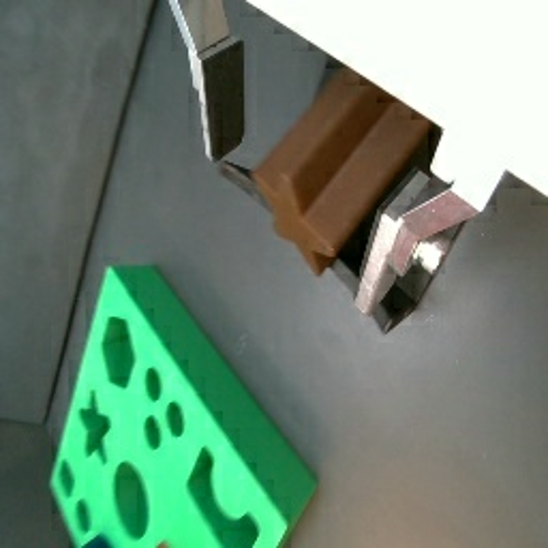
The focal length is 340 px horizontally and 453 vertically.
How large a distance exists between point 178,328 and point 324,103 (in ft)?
0.644

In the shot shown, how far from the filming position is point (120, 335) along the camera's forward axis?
0.337m

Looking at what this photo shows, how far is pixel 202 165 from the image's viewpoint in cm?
31.3

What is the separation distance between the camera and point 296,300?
263 mm

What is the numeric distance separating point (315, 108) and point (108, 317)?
0.244 metres

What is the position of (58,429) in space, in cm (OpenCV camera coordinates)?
(-29.8, 16.4, 47.4)

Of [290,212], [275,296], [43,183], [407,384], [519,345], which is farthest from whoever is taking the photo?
[43,183]

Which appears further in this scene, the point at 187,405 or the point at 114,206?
the point at 114,206

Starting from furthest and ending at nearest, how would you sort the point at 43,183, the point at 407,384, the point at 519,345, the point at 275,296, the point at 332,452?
the point at 43,183 → the point at 275,296 → the point at 332,452 → the point at 407,384 → the point at 519,345

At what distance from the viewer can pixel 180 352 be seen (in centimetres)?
28.1

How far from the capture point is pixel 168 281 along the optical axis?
34.2 cm

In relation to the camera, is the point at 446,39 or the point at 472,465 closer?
the point at 446,39

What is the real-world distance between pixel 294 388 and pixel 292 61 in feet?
0.632

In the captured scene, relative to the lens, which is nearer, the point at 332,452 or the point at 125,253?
the point at 332,452

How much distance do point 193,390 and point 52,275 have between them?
27.3 centimetres

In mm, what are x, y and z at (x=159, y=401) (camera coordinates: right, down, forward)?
(-90, 78, 279)

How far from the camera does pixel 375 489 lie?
0.764 ft

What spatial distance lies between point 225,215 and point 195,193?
41 millimetres

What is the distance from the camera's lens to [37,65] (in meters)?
0.335

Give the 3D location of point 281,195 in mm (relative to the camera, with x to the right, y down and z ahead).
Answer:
(6, -28, 156)

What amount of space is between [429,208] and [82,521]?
0.419 m

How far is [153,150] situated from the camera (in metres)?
0.349

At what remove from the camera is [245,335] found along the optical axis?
0.956 feet
